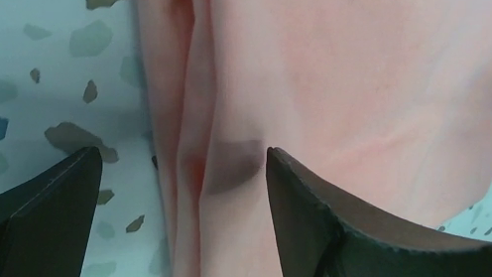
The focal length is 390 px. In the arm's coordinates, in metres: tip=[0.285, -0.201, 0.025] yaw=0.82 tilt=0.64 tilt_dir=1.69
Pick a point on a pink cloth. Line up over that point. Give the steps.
Pink cloth: at (327, 21)
Going straight down, the gripper lands at: (181, 155)
Gap right in the image ≈ 0.060 m
Gap up in the image ≈ 0.049 m
Image right, in the arm's axes = (cos(yaw), sin(yaw)) = (cos(0.82), sin(0.82)) = (0.682, 0.731)
Image up, in the arm's axes = (-sin(yaw), cos(yaw)) = (-0.731, 0.682)
Move = gap right × image right + gap up × image up = 0.060 × (0.682, 0.731) + 0.049 × (-0.731, 0.682) = (0.005, 0.077) m
Goal = tip + move = (0.285, -0.201) + (0.005, 0.077) = (0.290, -0.124) m
Length of the move = √(0.005² + 0.077²) = 0.077 m
Lined up to begin with (within 0.02 m)? 0.077 ≥ 0.02, so no
